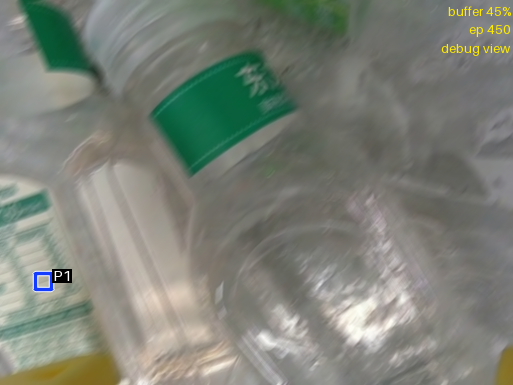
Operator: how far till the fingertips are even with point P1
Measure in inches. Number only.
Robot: 2.5
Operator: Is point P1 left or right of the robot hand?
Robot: left
